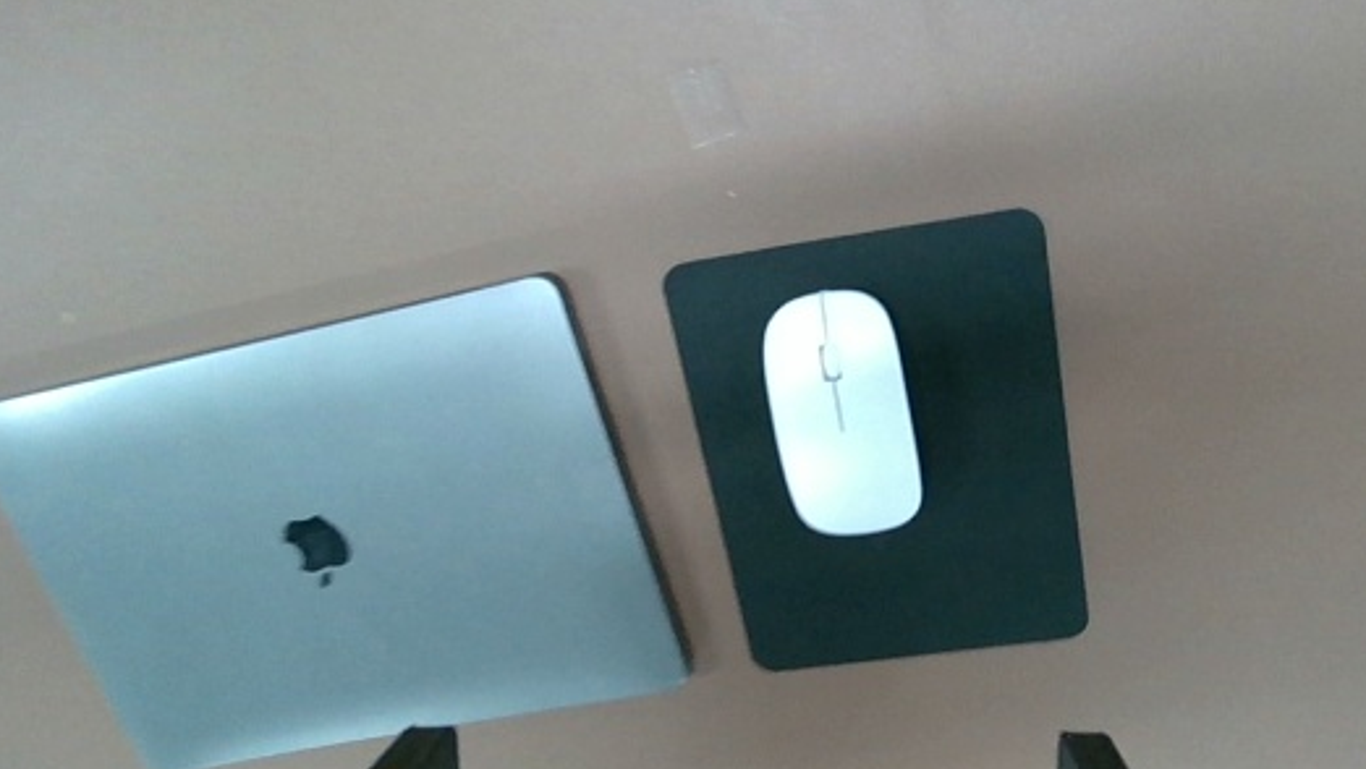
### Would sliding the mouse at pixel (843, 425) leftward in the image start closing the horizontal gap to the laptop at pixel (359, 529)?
Yes.

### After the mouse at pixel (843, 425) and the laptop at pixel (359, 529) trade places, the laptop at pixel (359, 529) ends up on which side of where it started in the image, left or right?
Right.

